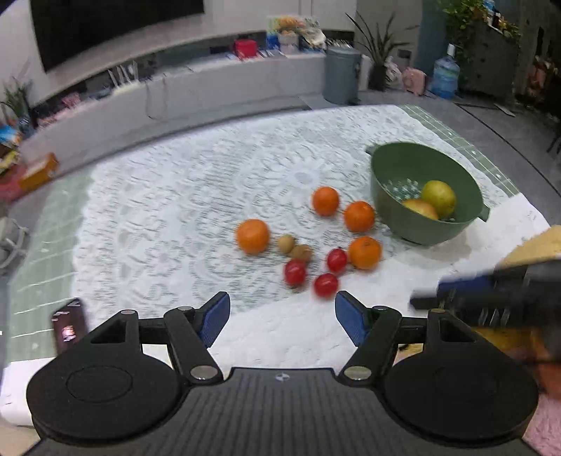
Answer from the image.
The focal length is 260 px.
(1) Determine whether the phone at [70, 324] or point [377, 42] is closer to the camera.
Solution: Should be the phone at [70, 324].
